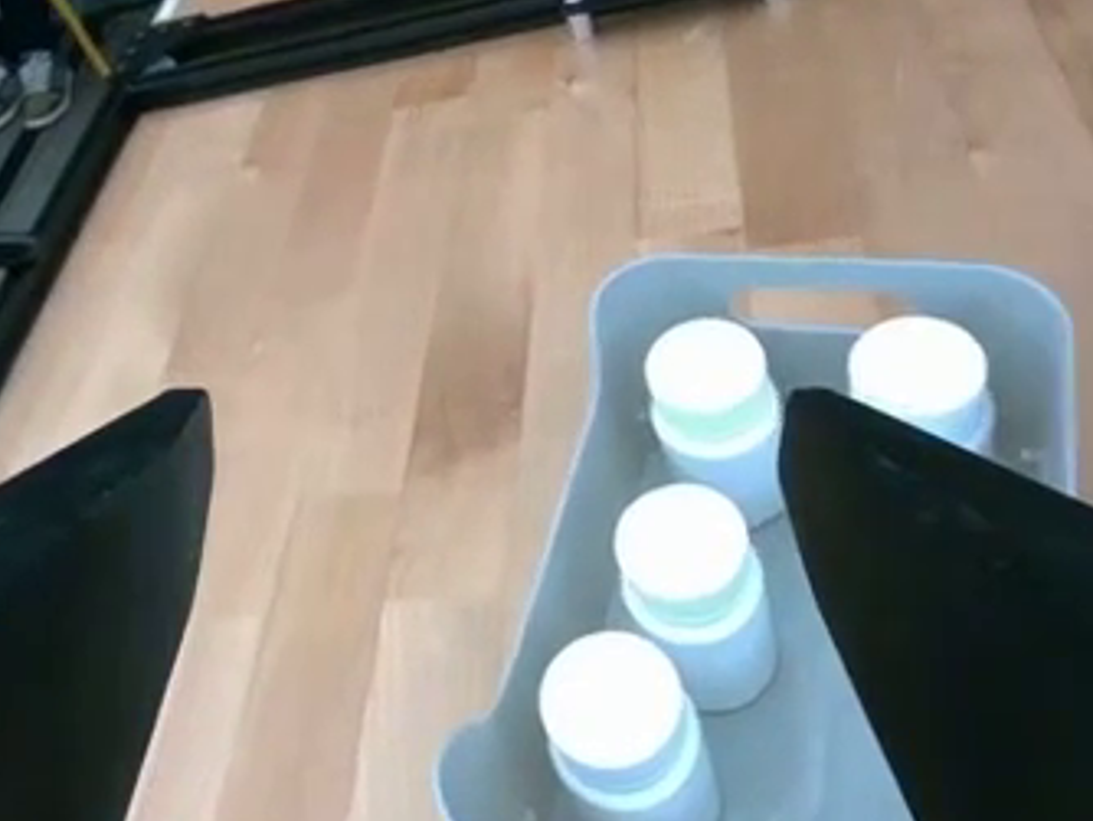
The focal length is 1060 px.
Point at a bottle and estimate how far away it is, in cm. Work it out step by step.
Location: (613, 708)
Edges: (555, 762), (697, 723)
Size in the image = sqrt((697 - 555)**2 + (762 - 723)**2) = 147 px
True size ~ 3.7 cm
Depth = focal length * true size / size in the image = 1060 * 3.7 / 147 = 26.7 cm
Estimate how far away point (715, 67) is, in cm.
55.0
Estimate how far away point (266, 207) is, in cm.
60.0
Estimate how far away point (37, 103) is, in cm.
264.4
